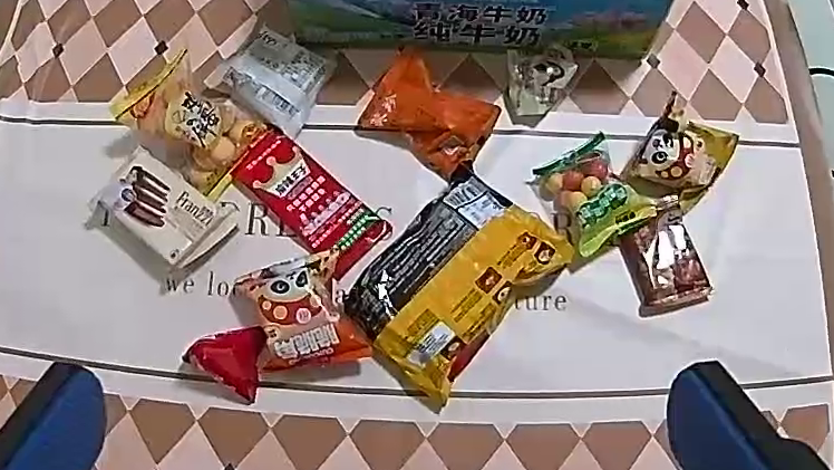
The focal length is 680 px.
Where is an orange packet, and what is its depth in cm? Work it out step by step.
Location: (430, 111)
Edge pixels: (375, 82), (479, 150)
Size in the image = √((479 - 375)² + (150 - 82)²) = 124 px
Real size ≈ 11.3 cm
Distance = focal length × real size / size in the image = 680 × 11.3 / 124 = 62.0 cm
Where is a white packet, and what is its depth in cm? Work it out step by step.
Location: (274, 77)
Edge pixels: (248, 112), (292, 38)
Size in the image = √((292 - 248)² + (112 - 38)²) = 86 px
Real size ≈ 8.4 cm
Distance = focal length × real size / size in the image = 680 × 8.4 / 86 = 66.4 cm
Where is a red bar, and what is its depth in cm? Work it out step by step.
Location: (313, 205)
Edge pixels: (245, 150), (368, 254)
Size in the image = √((368 - 245)² + (254 - 150)²) = 161 px
Real size ≈ 14.6 cm
Distance = focal length × real size / size in the image = 680 × 14.6 / 161 = 61.7 cm
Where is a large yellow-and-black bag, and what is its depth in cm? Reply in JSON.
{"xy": [453, 289], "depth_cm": 52.0}
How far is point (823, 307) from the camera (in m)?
0.522
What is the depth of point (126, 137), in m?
0.620
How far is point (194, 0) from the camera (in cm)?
68.9
